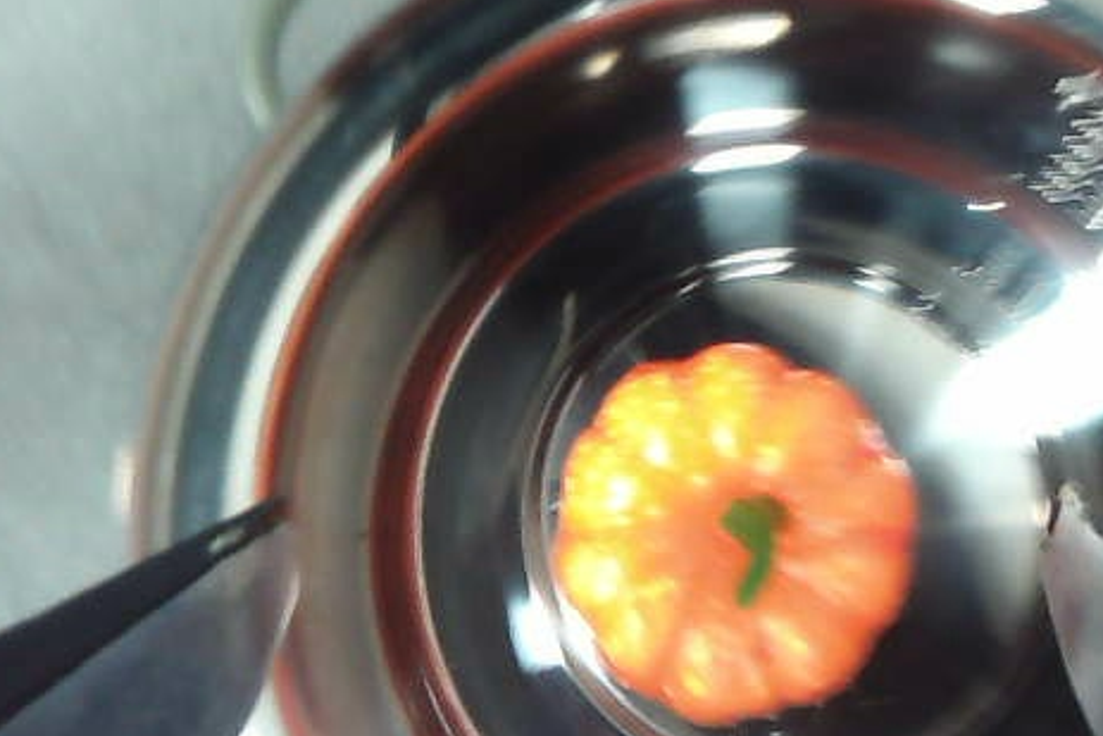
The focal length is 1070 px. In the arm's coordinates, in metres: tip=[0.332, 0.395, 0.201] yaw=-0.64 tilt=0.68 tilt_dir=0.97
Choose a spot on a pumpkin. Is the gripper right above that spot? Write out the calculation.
Pumpkin: at (739, 532)
Going straight down, the gripper lands at: (680, 574)
Error right in the picture ~ 0.010 m
Error up in the picture ~ 0.008 m
Picture right, in the arm's axes = (cos(yaw), sin(yaw)) = (cos(-0.64), sin(-0.64)) = (0.802, -0.597)
Picture up, in the arm's axes = (-sin(yaw), cos(yaw)) = (0.597, 0.802)
Move = error right * picture right + error up * picture up = 0.010 * (0.802, -0.597) + 0.008 * (0.597, 0.802) = (0.013, 0.000) m
Target = tip + move = (0.332, 0.395) + (0.013, 0.000) = (0.345, 0.395) m
Length of the move = sqrt(0.013**2 + 0.000**2) = 0.013 m
Lined up (within 0.02 m)? 0.013 < 0.02, so yes
